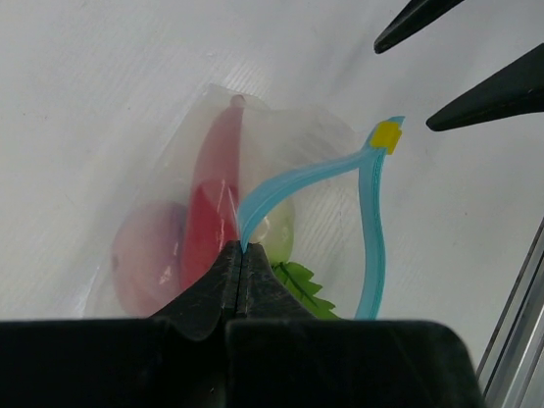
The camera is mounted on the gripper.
Comparing the purplish-pink ball seen at <144, 256> and the point at <336, 102>, the smaller distance from the camera belongs to the purplish-pink ball seen at <144, 256>.
The point at <102, 29> has a depth from the camera of 29 centimetres.
When the point at <23, 48> and the point at <432, 71> are compared by distance to the camera, the closer is the point at <23, 48>.
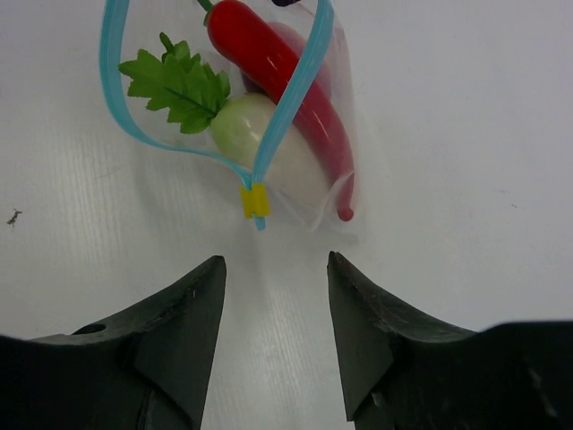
Comparing the red chili seen at <271, 63> and the point at <462, 324>, the smaller distance from the camera belongs to the red chili seen at <271, 63>.
The white egg-shaped vegetable seen at <294, 172> has a depth from the camera of 23 centimetres.
When the point at <12, 237> and the point at <531, 147> are compared by distance to the camera, the closer is the point at <12, 237>.
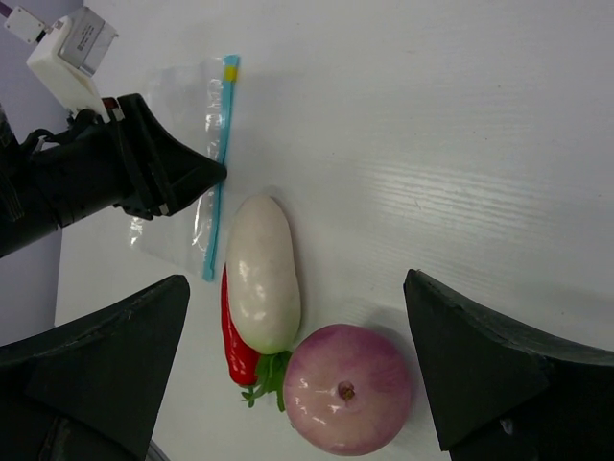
Comparing the point at <591, 432> and the white vegetable seen at <262, 274>, the smaller distance from the camera belongs to the point at <591, 432>.
The point at <94, 228> has a depth from the camera of 60 centimetres.
When the point at <280, 403> and the point at <513, 107> are compared by distance to the camera, the closer is the point at <513, 107>.
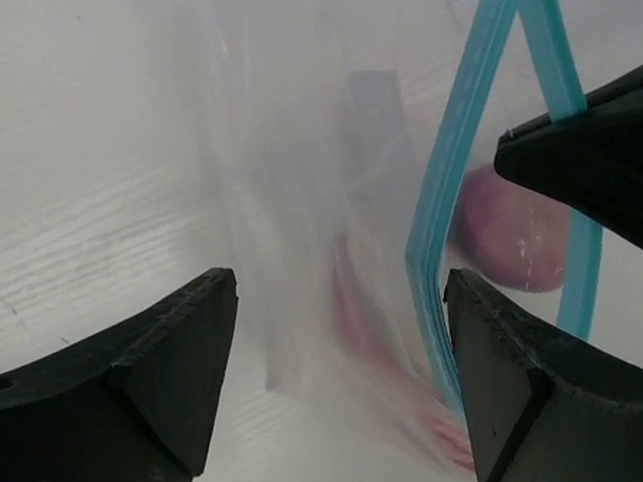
Comparing the point at <464, 9> and the zipper seen at <466, 110>, the smaller distance from the camera belongs to the zipper seen at <466, 110>.
The point at <375, 256> has a depth from the camera of 33 centimetres.
